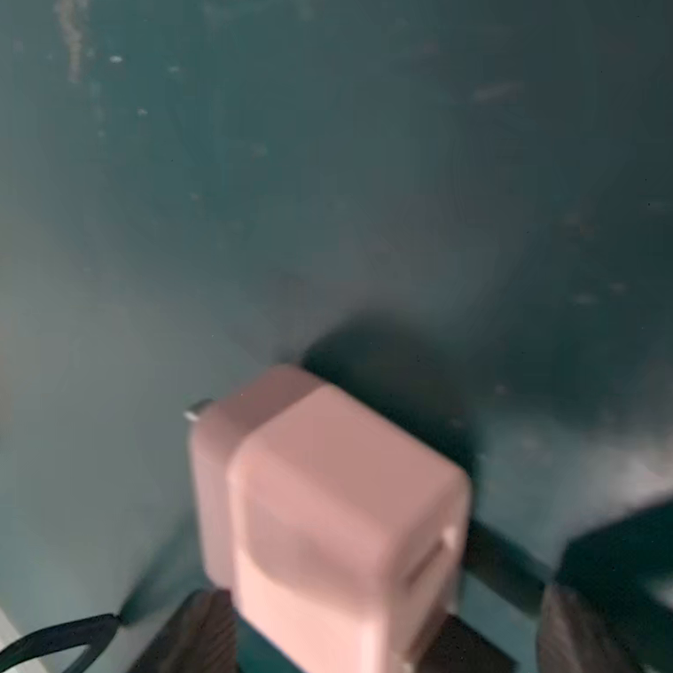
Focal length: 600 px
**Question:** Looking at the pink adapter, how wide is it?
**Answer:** 5.1cm

